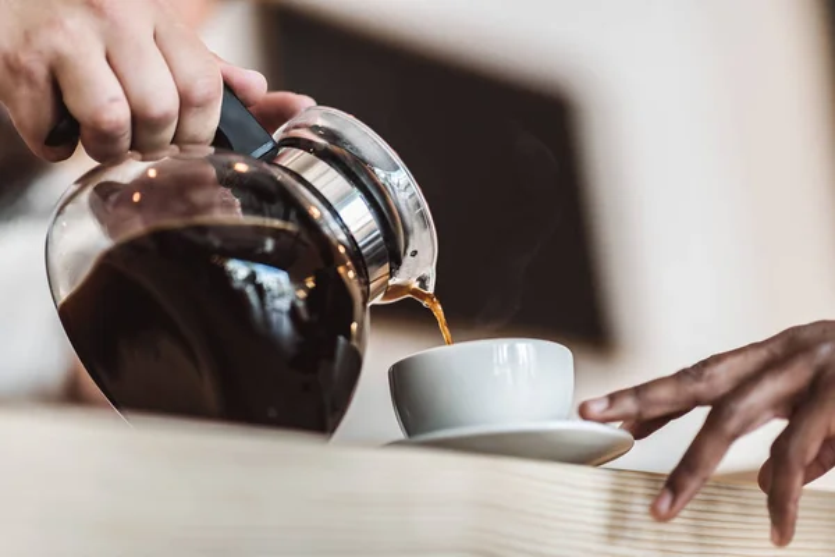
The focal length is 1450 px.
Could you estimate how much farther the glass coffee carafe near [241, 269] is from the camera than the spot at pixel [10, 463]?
16.0 cm
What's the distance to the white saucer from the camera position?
76.4 cm
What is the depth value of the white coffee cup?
81.1 cm
